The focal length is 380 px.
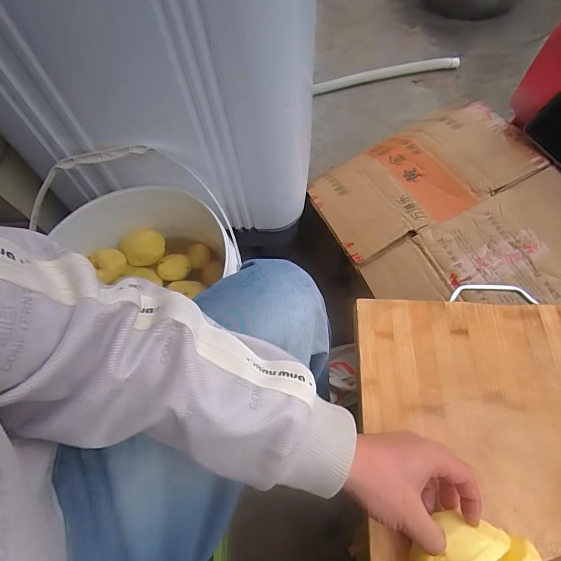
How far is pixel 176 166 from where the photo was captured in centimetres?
56.1

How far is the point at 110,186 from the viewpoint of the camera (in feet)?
2.12

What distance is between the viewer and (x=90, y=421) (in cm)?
28.2

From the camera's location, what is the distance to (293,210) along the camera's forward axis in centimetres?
70.7

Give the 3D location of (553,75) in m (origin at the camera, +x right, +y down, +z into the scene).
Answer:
(0.408, -0.308, 0.547)

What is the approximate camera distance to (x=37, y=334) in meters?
0.24

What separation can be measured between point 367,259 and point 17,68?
0.55 metres

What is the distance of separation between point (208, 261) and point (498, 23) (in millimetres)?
1387

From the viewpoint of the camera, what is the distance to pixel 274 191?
26.79 inches

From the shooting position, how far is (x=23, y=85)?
487mm

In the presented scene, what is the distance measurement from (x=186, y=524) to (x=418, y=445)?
21.6 cm

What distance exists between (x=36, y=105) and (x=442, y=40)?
1323 millimetres

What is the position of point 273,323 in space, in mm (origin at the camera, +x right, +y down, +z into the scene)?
(-7, 39, 355)

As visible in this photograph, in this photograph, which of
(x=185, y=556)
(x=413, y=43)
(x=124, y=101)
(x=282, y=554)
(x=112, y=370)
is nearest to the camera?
(x=112, y=370)

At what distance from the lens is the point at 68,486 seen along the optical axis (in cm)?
34.4

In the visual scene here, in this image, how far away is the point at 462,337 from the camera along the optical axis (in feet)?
1.46

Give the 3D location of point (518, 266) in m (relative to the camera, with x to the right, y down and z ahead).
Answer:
(0.345, -0.023, 0.548)

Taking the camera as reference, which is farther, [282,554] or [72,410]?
[282,554]

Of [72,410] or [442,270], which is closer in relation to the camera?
[72,410]

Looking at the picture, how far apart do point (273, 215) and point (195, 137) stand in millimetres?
203

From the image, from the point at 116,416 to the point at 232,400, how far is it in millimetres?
84

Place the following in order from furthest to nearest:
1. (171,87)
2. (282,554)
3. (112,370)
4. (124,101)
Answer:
(282,554)
(124,101)
(171,87)
(112,370)
